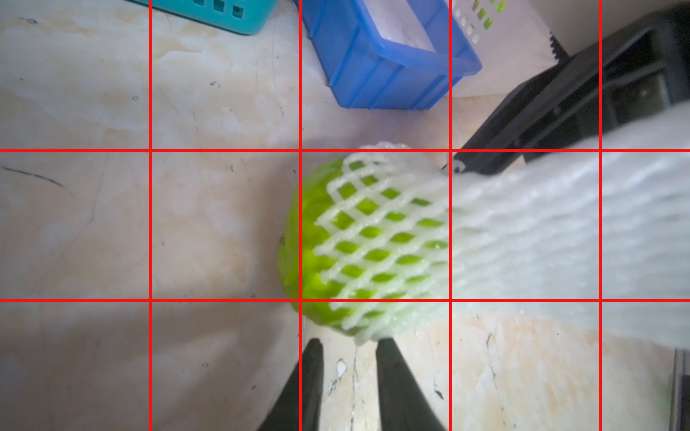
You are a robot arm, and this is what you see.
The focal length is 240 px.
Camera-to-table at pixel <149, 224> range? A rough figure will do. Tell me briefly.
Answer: 11 centimetres, roughly.
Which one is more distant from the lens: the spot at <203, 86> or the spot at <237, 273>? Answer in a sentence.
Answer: The spot at <203, 86> is deeper.
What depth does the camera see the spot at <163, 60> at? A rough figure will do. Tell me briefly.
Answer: Approximately 14 centimetres.
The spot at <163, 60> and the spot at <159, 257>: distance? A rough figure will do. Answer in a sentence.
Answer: The distance is about 11 centimetres.
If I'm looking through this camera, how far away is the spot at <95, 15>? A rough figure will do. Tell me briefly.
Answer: About 13 centimetres.
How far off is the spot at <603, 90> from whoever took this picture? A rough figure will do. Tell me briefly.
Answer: Estimated at 8 centimetres.
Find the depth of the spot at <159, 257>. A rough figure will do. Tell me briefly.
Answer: 11 centimetres from the camera.
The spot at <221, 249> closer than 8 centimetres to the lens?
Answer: no
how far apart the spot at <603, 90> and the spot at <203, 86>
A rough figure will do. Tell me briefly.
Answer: Approximately 19 centimetres.
